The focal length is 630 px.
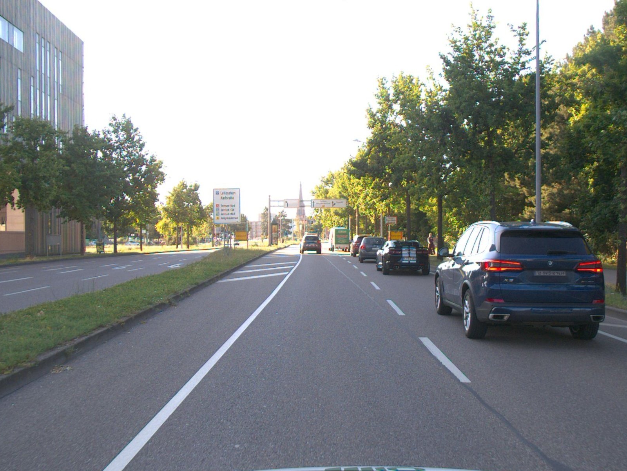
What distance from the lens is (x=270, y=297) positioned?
15.5 m

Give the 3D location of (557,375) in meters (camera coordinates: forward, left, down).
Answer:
(6.95, -2.72, 1.49)

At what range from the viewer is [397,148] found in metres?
43.0

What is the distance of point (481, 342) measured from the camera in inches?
356

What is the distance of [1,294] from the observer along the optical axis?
17572mm

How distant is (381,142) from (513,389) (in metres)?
38.9

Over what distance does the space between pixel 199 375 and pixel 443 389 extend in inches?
103

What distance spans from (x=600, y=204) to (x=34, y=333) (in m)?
23.6

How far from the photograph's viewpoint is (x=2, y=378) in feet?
20.0

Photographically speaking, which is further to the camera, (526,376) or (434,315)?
(434,315)

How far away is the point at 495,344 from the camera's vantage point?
897 cm

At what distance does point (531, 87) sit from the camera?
23.1 metres

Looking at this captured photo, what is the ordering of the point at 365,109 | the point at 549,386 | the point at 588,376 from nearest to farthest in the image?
the point at 549,386
the point at 588,376
the point at 365,109

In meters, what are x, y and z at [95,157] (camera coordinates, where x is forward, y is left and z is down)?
(55.07, 18.67, -6.38)

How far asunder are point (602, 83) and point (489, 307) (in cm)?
882

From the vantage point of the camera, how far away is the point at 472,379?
22.1ft

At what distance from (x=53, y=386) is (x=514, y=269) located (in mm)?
5671

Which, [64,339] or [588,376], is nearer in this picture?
[588,376]

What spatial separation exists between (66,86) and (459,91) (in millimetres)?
58074

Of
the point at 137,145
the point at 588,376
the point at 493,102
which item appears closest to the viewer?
the point at 588,376

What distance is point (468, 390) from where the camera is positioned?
6.35 meters

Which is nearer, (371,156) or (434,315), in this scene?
(434,315)

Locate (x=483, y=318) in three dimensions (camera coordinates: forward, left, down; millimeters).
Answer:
(8754, -2381, 1109)
